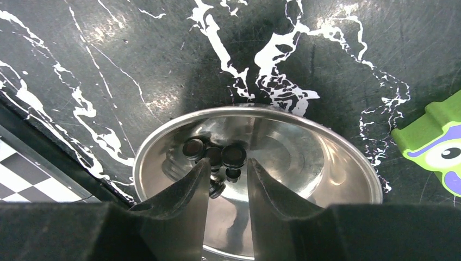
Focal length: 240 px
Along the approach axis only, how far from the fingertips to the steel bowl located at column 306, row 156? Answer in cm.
0.9
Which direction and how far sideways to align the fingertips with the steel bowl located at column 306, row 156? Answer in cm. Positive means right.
5.2
